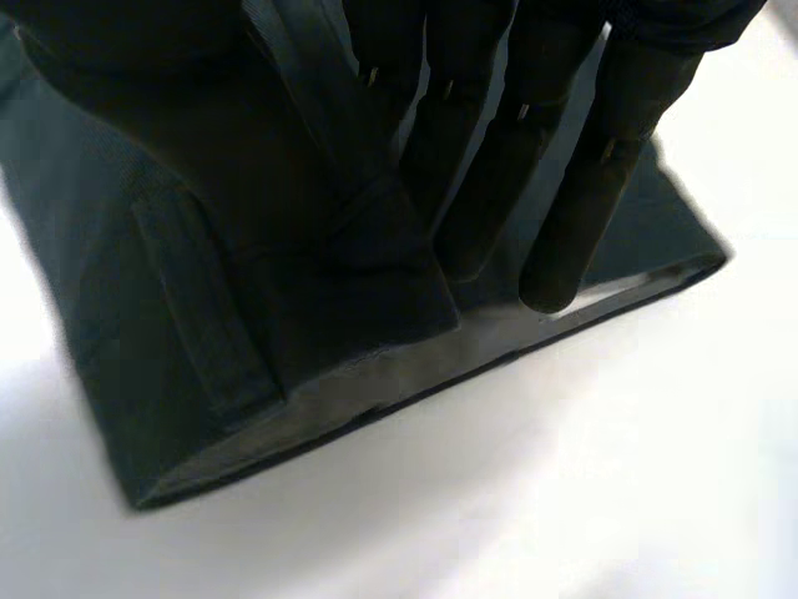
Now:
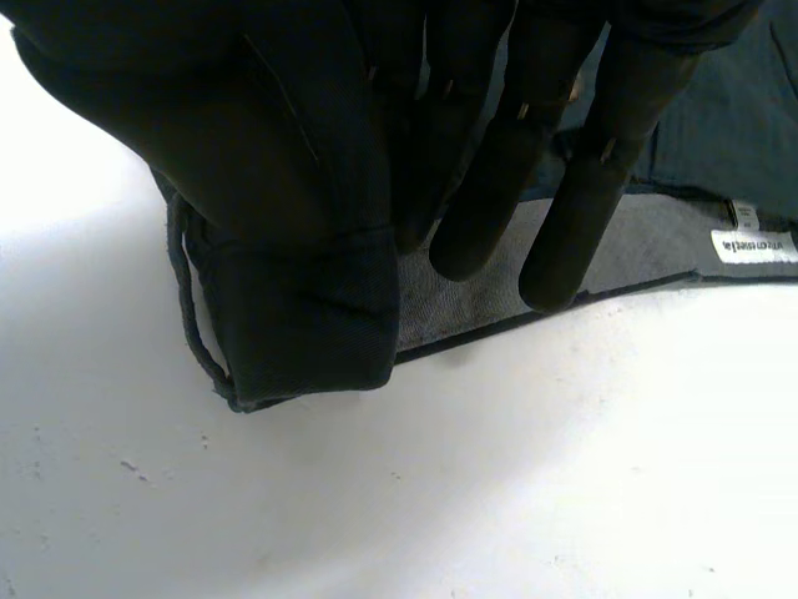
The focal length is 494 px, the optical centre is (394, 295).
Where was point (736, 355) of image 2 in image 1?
[592, 374]
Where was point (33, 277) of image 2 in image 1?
out of view
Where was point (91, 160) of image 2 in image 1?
out of view
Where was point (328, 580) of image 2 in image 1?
out of view
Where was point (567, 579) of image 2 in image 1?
out of view
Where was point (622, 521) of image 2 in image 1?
[455, 569]
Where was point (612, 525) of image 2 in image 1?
[443, 577]
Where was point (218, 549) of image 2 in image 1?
out of view
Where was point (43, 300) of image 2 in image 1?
out of view
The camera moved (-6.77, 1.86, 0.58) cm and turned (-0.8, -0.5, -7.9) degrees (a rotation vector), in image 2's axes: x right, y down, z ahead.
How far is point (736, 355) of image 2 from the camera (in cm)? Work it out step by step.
Match in image 1: (592, 374)
Lens distortion: small
Corrected for the turn = (592, 374) rotated by (0.8, 0.5, 7.9) degrees = (584, 394)
Parallax in x = 584 - 736 = -152 px
Pixels from centre = 584 - 394 = 190 px
Depth = (focal length * move right - pixels from centre * move ahead) / parallax = (494 * (-6.77) - 190 * 0.58) / (-152) = (-3344.38 - 110.2) / (-152) = -3454.58 / (-152) = 22.7 cm
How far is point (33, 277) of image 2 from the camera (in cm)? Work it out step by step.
Match in image 1: out of view, so can't triangulate
Estimated depth ≈ 11.4 cm
